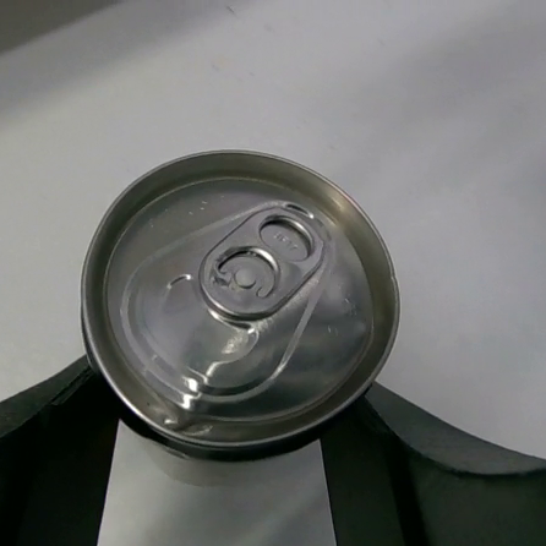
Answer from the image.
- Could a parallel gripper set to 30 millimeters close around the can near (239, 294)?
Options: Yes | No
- No
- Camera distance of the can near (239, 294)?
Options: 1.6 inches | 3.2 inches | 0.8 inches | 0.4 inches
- 3.2 inches
